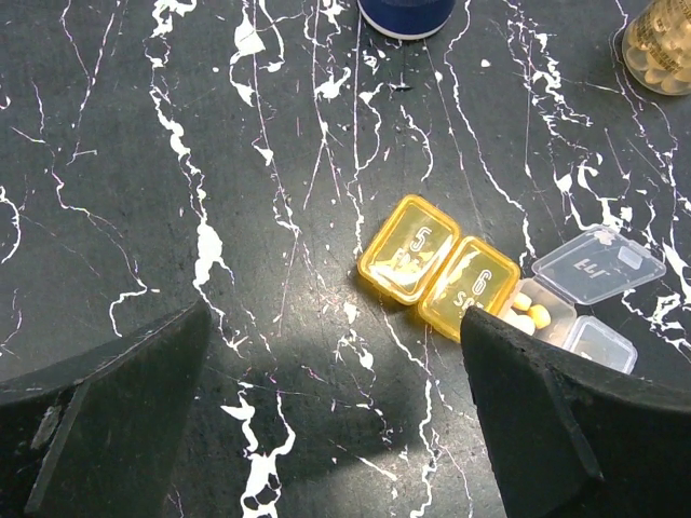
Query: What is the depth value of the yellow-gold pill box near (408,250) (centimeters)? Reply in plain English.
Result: The range from the camera to the yellow-gold pill box near (408,250) is 16.9 centimeters.
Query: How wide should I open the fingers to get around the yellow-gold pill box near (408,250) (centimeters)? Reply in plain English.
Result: A gripper closing on the yellow-gold pill box near (408,250) needs an opening of about 2.7 centimeters.
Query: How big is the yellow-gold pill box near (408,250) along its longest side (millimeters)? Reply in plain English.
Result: The object referred to as the yellow-gold pill box near (408,250) is roughly 41 millimeters long.
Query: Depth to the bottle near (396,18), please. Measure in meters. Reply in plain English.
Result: The camera is separated from the bottle near (396,18) by 0.202 meters.
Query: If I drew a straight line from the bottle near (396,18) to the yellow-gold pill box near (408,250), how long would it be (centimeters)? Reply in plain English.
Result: The segment joining the bottle near (396,18) and the yellow-gold pill box near (408,250) has a length of 11.8 centimeters.
